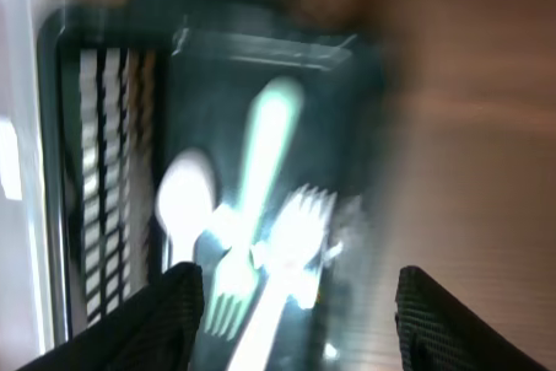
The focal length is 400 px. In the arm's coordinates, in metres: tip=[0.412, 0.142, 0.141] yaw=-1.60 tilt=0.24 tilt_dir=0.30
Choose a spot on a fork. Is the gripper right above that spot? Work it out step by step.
Fork: pixel (278, 103)
Spot straight below the gripper: (318, 154)
Gap right in the picture ≈ -0.025 m
Gap up in the picture ≈ 0.031 m
Picture right, in the arm's axes = (cos(yaw), sin(yaw)) = (cos(-1.60), sin(-1.60)) = (-0.029, -1.000)
Picture up, in the arm's axes = (-sin(yaw), cos(yaw)) = (1.000, -0.029)
Move = gap right · picture right + gap up · picture up = -0.025 · (-0.029, -1.000) + 0.031 · (1.000, -0.029) = (0.032, 0.024) m
New position = tip + move = (0.412, 0.142) + (0.032, 0.024) = (0.444, 0.166) m
Distance to move = √(0.032² + 0.024²) = 0.040 m
Lined up (within 0.02 m)? 0.040 ≥ 0.02, so no
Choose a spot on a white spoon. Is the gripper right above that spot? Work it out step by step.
White spoon: pixel (184, 198)
Spot straight below the gripper: (318, 154)
Gap right in the picture ≈ -0.087 m
Gap up in the picture ≈ -0.032 m
Picture right, in the arm's axes = (cos(yaw), sin(yaw)) = (cos(-1.60), sin(-1.60)) = (-0.029, -1.000)
Picture up, in the arm's axes = (-sin(yaw), cos(yaw)) = (1.000, -0.029)
Move = gap right · picture right + gap up · picture up = -0.087 · (-0.029, -1.000) + (-0.032) · (1.000, -0.029) = (-0.029, 0.088) m
New position = tip + move = (0.412, 0.142) + (-0.029, 0.088) = (0.383, 0.230) m
Distance to move = √((-0.029)² + 0.088²) = 0.093 m
Lined up (within 0.02 m)? 0.093 ≥ 0.02, so no
